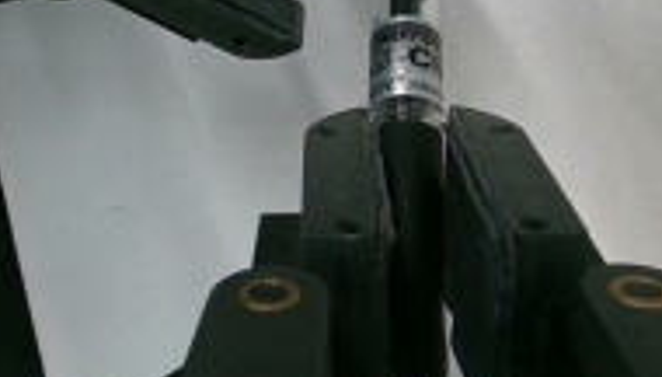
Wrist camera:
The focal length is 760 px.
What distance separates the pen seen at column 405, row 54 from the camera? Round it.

4 inches

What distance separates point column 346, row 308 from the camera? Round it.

3 inches

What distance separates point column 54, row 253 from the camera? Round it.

8 inches

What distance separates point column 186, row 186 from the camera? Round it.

8 inches

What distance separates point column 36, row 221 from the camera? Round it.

8 inches

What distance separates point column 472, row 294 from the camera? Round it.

3 inches

